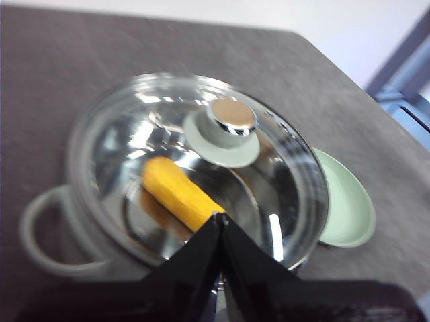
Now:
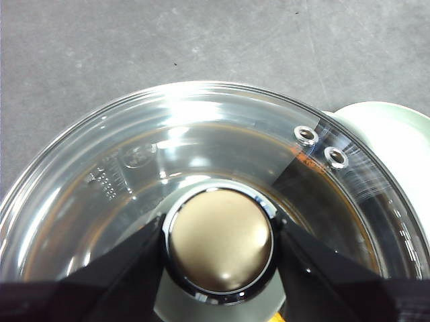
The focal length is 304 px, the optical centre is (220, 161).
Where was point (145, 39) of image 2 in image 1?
[156, 75]
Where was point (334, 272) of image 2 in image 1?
on the gripper
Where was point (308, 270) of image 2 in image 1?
on the gripper
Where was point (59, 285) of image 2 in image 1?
on the gripper
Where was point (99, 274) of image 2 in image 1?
on the gripper
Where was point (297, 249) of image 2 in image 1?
on the gripper
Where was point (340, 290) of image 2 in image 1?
on the gripper
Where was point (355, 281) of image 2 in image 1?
on the gripper
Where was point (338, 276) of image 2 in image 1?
on the gripper
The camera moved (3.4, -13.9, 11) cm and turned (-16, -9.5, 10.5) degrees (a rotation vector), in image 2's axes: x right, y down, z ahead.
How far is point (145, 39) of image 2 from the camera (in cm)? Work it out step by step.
Same point in image 1: (156, 75)
Lens distortion: small
Corrected for the turn = (156, 75) rotated by (16, 9.5, -10.5) degrees = (179, -13)
Parallax in y = -13 - 39 = -52 px
Pixels from centre = -13 - 161 = -174 px
Depth = (focal length × move down - pixels from centre × move ahead) / parallax = (304 × (-13.9) - (-174) × 11) / (-52) = (-4225.6 - (-1914)) / (-52) = -2311.6 / (-52) = 44.5 cm
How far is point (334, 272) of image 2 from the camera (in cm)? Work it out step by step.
Same point in image 1: it moves with the camera, so can't triangulate
Depth ≈ 8.3 cm
